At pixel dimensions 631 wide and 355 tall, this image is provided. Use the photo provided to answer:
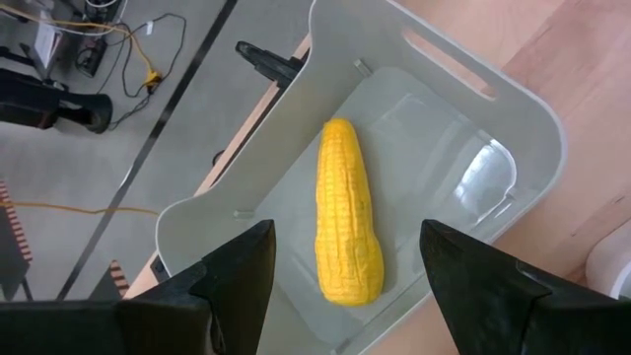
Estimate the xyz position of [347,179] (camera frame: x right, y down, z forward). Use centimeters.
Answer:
(1.8, -0.1, 20.2)

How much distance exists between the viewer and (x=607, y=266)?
14.8cm

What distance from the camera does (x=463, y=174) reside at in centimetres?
19.7

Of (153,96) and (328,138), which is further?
(153,96)

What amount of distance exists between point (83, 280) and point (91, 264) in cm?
13.5

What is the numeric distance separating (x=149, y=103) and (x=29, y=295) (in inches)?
72.71

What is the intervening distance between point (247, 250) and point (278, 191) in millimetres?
183

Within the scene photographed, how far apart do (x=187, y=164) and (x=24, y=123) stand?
1.42 meters

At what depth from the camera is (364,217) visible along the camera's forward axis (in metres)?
0.20

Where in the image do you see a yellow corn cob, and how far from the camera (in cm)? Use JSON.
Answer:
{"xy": [345, 211], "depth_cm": 19.7}

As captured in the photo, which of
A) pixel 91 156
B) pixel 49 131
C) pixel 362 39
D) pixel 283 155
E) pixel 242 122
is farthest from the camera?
pixel 49 131

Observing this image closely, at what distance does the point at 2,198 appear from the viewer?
2.77 meters

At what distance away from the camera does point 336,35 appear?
187mm

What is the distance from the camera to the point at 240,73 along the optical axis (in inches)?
58.40

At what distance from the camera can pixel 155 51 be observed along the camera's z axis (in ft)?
6.04

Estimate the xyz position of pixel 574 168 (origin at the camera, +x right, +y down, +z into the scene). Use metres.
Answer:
(0.140, -0.007, 0.172)

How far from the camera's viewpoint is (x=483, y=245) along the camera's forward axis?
0.276 feet

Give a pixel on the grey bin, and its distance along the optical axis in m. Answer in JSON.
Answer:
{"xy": [513, 129], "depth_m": 0.154}

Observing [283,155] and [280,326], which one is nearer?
[280,326]
